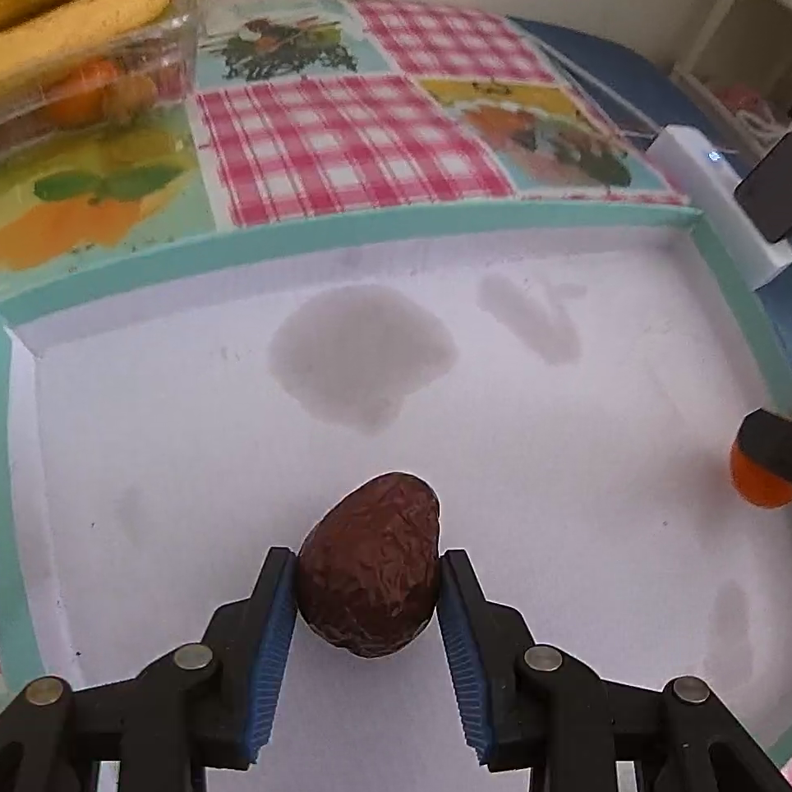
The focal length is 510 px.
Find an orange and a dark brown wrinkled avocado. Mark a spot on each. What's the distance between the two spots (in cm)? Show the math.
Orange: at (765, 490), depth ~ 14.6 cm
Dark brown wrinkled avocado: at (368, 564), depth ~ 10.6 cm
Difference in the image plane ~ 15.3 cm
Depth difference = 14.6 - 10.6 = 4.0 cm
Total distance = sqrt(difference in the image plane**2 + depth difference**2) = sqrt(15.3**2 + 4.0**2) = 15.8 cm
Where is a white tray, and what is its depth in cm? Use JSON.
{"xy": [172, 426], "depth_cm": 14.3}
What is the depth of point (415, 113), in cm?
22.1
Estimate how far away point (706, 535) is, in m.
0.16
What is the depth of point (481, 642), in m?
0.08
